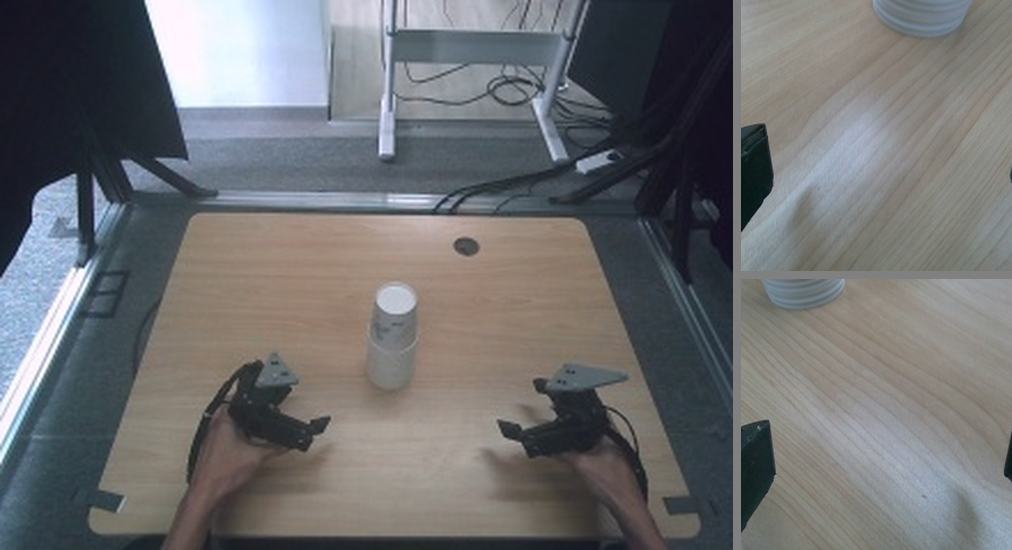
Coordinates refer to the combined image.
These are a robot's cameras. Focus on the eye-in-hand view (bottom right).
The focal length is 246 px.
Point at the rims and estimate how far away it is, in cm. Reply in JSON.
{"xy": [803, 291], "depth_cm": 19.9}
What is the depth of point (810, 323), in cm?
20.1
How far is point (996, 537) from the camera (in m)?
0.112
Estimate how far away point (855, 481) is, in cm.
13.0
